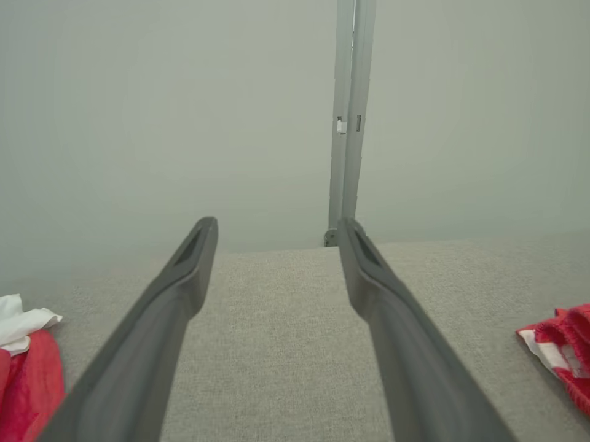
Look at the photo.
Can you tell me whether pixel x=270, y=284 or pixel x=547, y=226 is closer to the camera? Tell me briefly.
I'd say pixel x=270, y=284.
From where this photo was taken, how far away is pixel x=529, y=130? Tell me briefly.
0.706 m from the camera.
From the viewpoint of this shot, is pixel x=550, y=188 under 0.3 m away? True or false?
false
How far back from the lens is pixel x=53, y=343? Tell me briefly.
Roughly 0.245 m from the viewpoint.
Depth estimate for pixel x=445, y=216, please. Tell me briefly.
Depth: 0.779 m.
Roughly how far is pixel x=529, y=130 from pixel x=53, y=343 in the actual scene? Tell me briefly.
I get 0.930 m.
